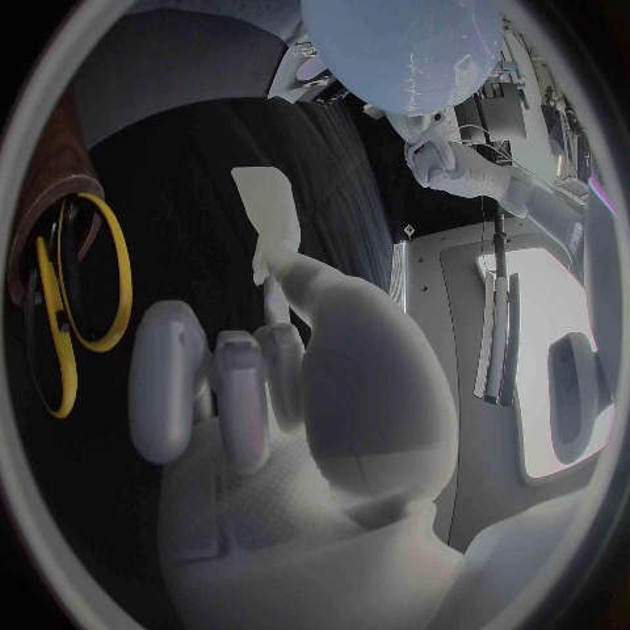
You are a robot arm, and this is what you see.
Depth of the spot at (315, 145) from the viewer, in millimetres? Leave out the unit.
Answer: 1031
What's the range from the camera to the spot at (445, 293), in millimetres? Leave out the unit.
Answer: 1592
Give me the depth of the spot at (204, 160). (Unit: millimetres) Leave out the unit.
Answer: 455
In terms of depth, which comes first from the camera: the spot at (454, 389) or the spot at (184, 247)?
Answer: spot at (184, 247)
